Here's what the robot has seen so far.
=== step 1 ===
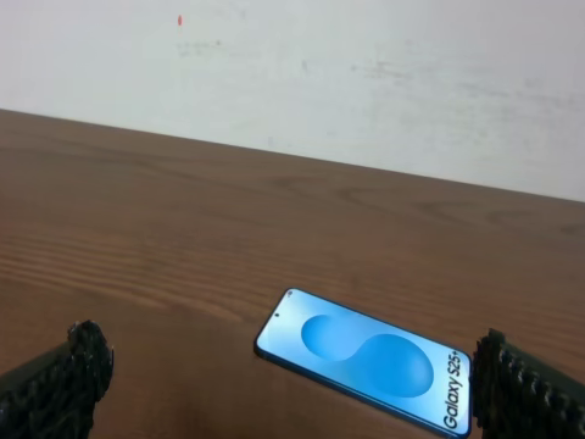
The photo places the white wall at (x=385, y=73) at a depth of 549 mm.
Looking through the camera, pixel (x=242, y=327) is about 314 mm away.
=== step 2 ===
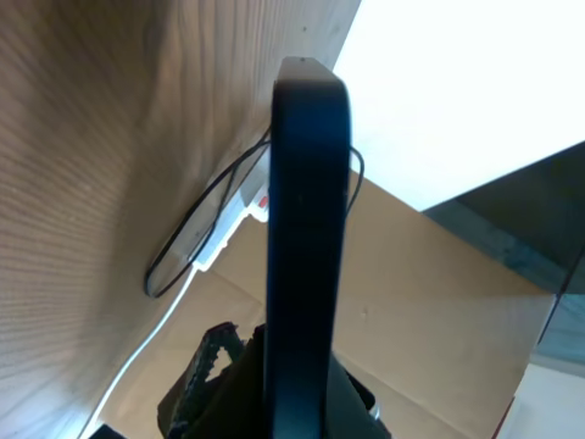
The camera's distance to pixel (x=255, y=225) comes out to 993 mm.
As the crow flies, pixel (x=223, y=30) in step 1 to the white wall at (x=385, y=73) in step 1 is 230 mm.
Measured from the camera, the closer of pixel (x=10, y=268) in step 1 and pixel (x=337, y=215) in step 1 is pixel (x=10, y=268) in step 1.
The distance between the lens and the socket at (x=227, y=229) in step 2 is 544 mm.
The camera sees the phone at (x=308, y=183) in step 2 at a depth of 52 mm.
